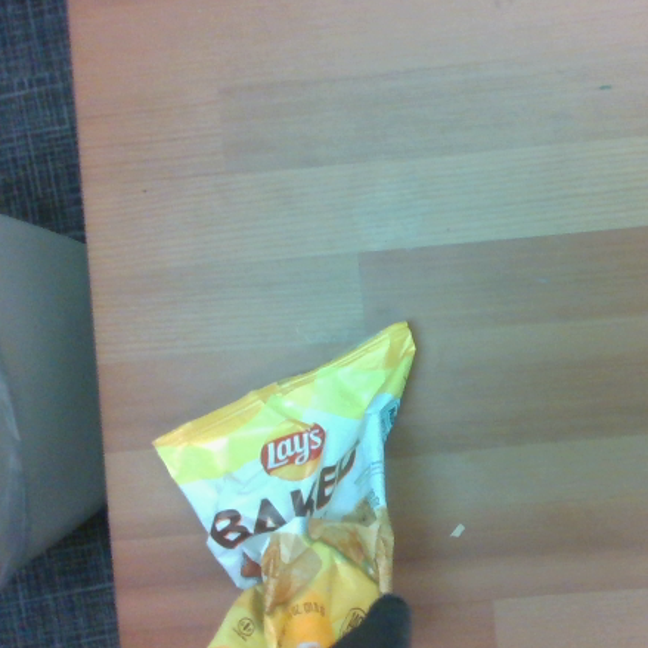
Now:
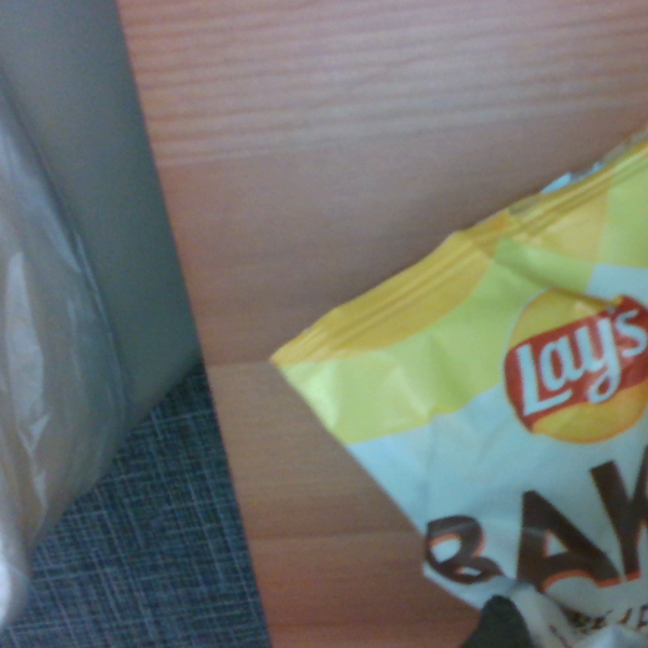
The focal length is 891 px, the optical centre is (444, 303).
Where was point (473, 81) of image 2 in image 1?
[233, 334]
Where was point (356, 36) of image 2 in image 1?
[188, 315]
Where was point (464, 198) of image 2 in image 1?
[227, 380]
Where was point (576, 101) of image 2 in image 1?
[273, 344]
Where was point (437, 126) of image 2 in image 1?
[218, 351]
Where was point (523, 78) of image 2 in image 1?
[253, 334]
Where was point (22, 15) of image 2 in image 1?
[6, 289]
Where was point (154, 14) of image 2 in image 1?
[106, 303]
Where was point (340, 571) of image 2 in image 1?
[158, 557]
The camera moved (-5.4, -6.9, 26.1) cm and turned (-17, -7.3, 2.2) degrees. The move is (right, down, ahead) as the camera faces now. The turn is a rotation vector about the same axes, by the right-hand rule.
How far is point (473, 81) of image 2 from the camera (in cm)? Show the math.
Same point in image 1: (233, 334)
Lens distortion: small
Without the rotation = (233, 334) rotated by (17, 7.3, -2.2) degrees = (342, 72)
Shift in x = 342 - 473 = -131 px
Pixels from centre = 342 - 444 = -102 px
Depth = (focal length * move right - pixels from centre * move ahead) / shift = (891 * (-5.4) - (-102) * 26.1) / (-131) = (-4811.4 - (-2662.2)) / (-131) = -2149.2 / (-131) = 16.4 cm
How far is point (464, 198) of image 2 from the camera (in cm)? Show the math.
Same point in image 1: (227, 380)
Lens distortion: small
Without the rotation = (227, 380) rotated by (17, 7.3, -2.2) degrees = (340, 120)
Shift in x = 340 - 464 = -124 px
Pixels from centre = 340 - 444 = -104 px
Depth = (focal length * move right - pixels from centre * move ahead) / shift = (891 * (-5.4) - (-104) * 26.1) / (-124) = (-4811.4 - (-2714.4)) / (-124) = -2097 / (-124) = 16.9 cm
